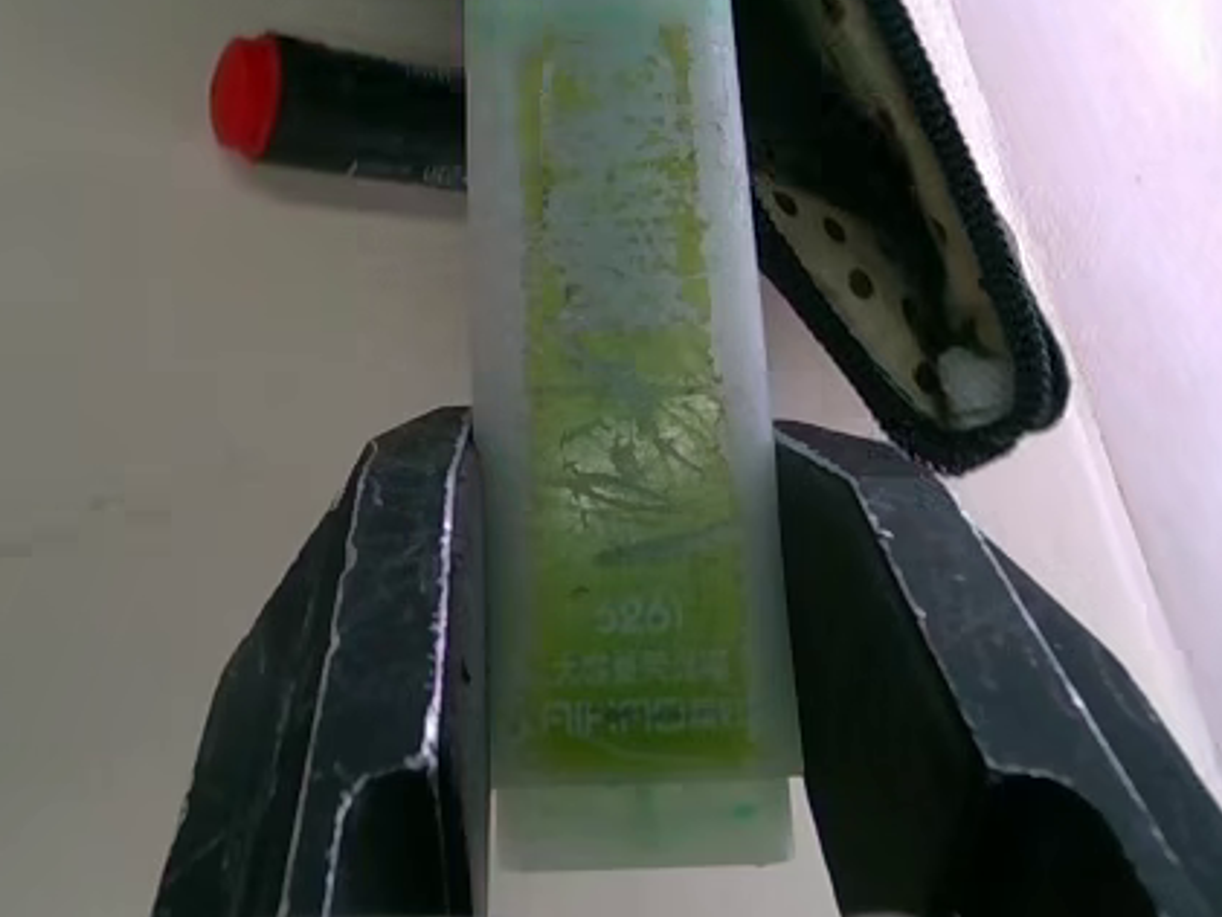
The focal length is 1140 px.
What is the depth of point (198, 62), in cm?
16.9
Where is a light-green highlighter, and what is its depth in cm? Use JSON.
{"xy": [642, 680], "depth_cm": 8.2}
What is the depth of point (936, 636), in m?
0.064
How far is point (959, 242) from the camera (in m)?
0.141
